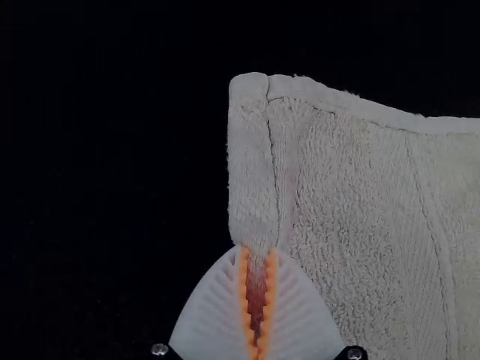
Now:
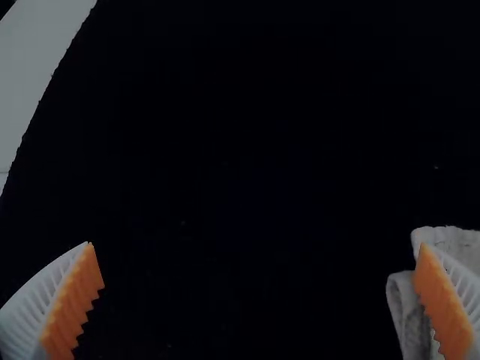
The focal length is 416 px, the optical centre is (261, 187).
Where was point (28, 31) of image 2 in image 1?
out of view
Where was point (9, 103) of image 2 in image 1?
out of view
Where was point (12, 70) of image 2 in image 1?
out of view
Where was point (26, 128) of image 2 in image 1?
out of view
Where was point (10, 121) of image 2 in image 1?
out of view
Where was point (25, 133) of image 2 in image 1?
out of view
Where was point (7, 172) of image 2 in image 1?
out of view
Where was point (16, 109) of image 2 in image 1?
out of view
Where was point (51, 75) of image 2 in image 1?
out of view
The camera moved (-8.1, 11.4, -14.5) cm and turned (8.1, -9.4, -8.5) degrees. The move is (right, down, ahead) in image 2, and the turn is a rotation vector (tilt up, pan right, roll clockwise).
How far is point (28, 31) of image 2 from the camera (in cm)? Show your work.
Match in image 1: out of view, so can't triangulate
Depth by eye: about 41.0 cm
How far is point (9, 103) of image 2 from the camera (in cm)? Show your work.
Match in image 1: out of view, so can't triangulate
Depth by eye: about 32.1 cm
